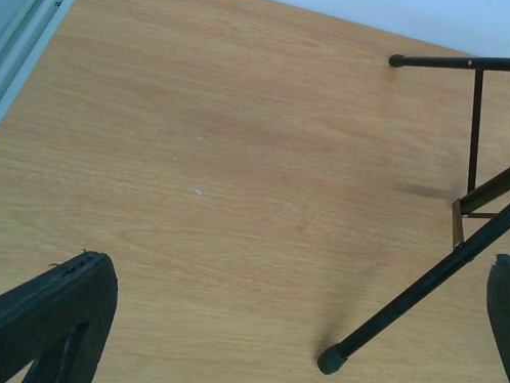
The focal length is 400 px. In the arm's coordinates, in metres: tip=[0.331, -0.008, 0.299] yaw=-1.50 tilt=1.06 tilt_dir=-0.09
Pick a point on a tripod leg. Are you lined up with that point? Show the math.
Tripod leg: pixel (335, 356)
Where the gripper would land if it went straight down: (205, 359)
Gap right in the image ≈ 0.105 m
Gap up in the image ≈ 0.004 m
Image right, in the arm's axes = (cos(yaw), sin(yaw)) = (cos(-1.50), sin(-1.50)) = (0.071, -0.997)
Image up, in the arm's axes = (-sin(yaw), cos(yaw)) = (0.997, 0.071)
Move = gap right · image right + gap up · image up = 0.105 · (0.071, -0.997) + 0.004 · (0.997, 0.071) = (0.011, -0.104) m
Goal = tip + move = (0.331, -0.008) + (0.011, -0.104) = (0.342, -0.112) m
Distance to move = √(0.011² + (-0.104)²) = 0.105 m
Lined up (within 0.02 m)? 0.105 ≥ 0.02, so no
